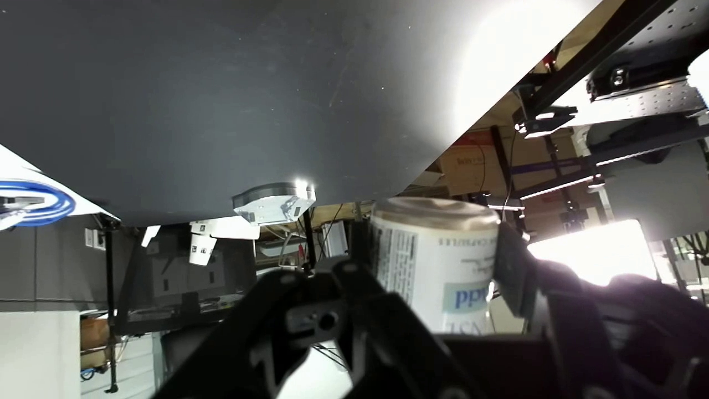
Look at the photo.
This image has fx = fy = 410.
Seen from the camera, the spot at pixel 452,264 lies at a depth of 5.5 inches.
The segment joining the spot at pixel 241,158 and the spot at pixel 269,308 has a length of 24.4 inches.
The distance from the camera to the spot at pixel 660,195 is 77.4 inches.
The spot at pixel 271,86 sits 19.3 inches from the camera.
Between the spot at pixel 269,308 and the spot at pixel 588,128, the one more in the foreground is the spot at pixel 269,308.
